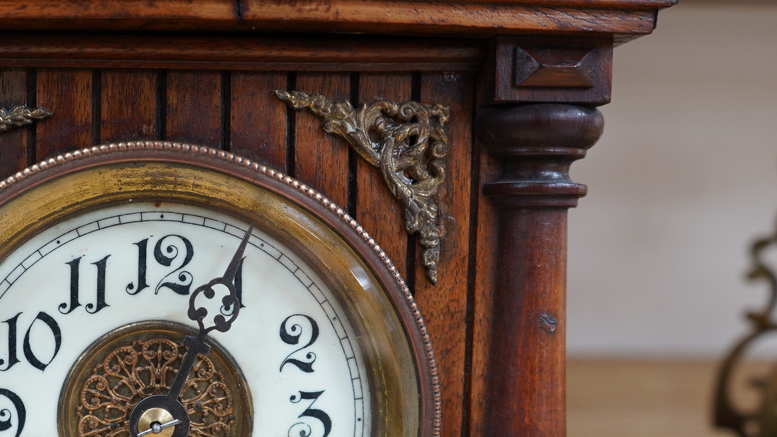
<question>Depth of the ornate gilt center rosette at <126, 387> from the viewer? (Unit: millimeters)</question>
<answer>358</answer>
